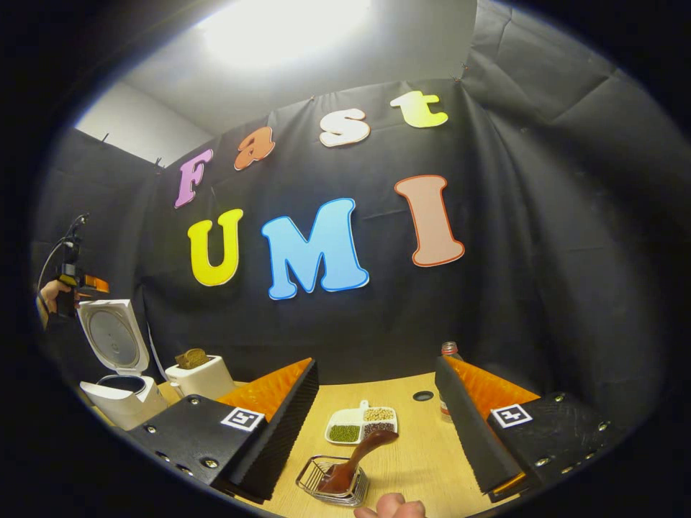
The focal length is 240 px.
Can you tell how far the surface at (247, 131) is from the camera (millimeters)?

891 mm from the camera.

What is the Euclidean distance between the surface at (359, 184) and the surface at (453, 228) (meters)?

Approximately 0.324 m.

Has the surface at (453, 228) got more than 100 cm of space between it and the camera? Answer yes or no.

no

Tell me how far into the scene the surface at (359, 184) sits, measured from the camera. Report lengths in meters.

That's 0.693 m.

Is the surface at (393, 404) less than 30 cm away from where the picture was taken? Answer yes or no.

no

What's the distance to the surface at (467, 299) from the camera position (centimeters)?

Depth: 58.9 cm.

